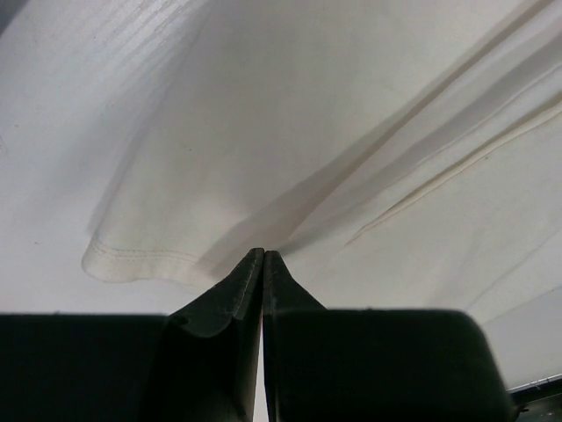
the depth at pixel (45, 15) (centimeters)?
approx. 11.7 cm
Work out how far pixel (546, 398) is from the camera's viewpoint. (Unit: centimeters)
approx. 30.6 cm
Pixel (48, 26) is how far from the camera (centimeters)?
approx. 11.9 cm
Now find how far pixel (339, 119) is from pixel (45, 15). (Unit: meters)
approx. 0.111 m
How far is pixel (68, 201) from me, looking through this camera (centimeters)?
approx. 16.5 cm
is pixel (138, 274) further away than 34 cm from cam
no
